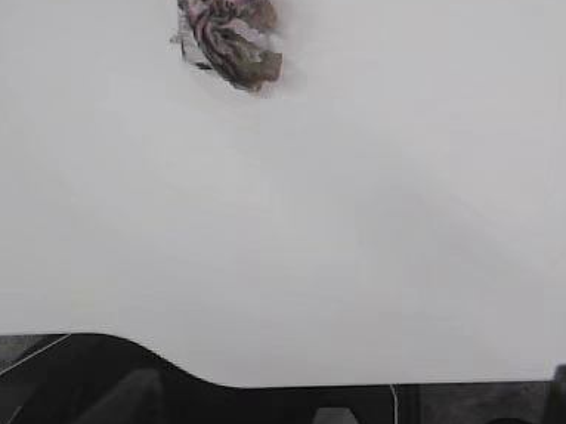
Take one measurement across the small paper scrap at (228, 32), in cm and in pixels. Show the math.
Actual size ≈ 3.7 cm
Edges: (178, 32), (271, 32)
Size in pixels = 271 - 178 = 93 px
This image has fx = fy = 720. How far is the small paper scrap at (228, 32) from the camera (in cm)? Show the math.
Depth = focal length * actual size / size in pixels = 720 * 3.7 / 93 = 28.6 cm
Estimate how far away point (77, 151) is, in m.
0.29
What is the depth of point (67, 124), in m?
0.29
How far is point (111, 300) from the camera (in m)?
0.29
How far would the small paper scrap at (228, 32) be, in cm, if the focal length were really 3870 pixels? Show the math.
Depth = focal length * actual size / size in pixels = 3870 * 3.7 / 93 = 154.0 cm
